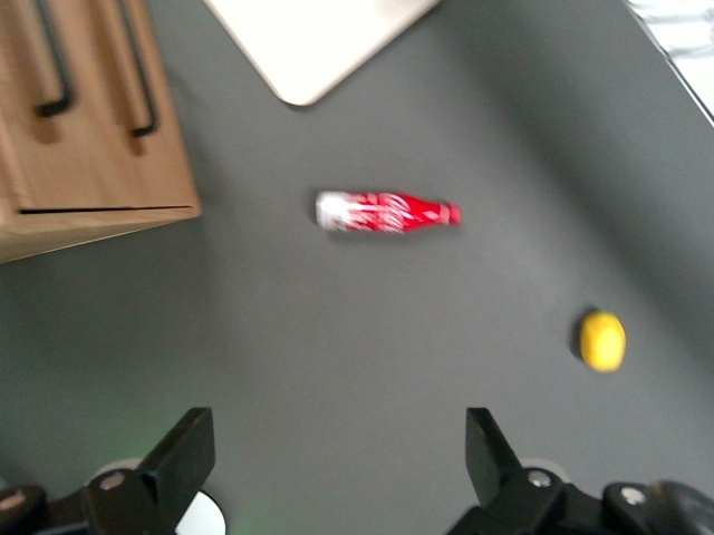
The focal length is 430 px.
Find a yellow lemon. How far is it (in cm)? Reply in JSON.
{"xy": [604, 342], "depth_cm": 59.5}
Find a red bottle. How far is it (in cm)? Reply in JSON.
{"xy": [373, 212], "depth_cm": 57.7}
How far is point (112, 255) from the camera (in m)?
0.650
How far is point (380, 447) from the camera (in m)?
0.681
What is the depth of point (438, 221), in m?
0.586
